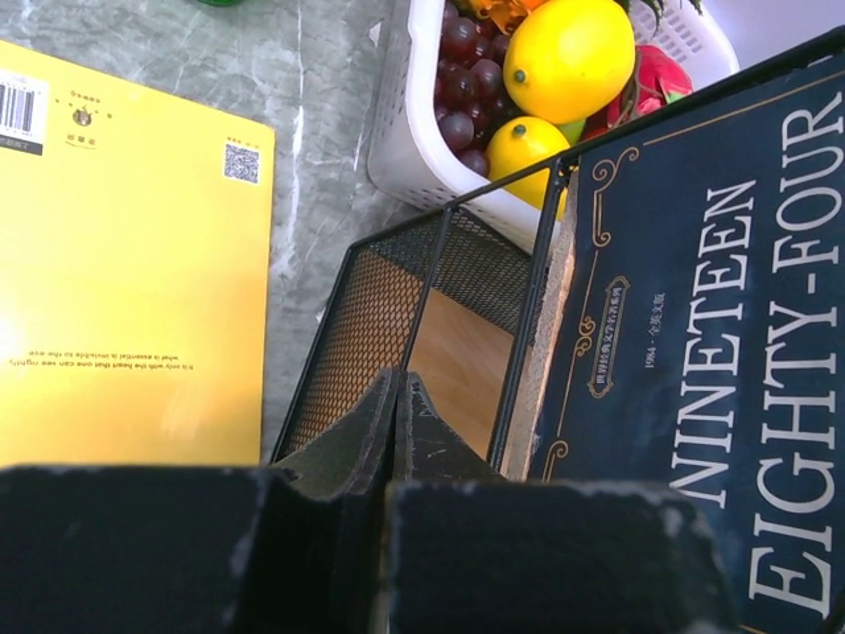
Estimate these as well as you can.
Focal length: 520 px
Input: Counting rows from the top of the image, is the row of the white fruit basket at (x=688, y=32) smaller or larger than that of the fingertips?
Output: The row number is smaller for the white fruit basket at (x=688, y=32).
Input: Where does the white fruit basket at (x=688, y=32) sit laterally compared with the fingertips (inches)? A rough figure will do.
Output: Estimate: 9 in right.
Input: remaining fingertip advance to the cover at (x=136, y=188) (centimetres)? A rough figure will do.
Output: About 11 cm along the axis.
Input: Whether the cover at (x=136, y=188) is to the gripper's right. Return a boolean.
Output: false
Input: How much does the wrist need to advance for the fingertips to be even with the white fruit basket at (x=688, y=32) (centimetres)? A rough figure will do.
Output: Close to 38 cm.
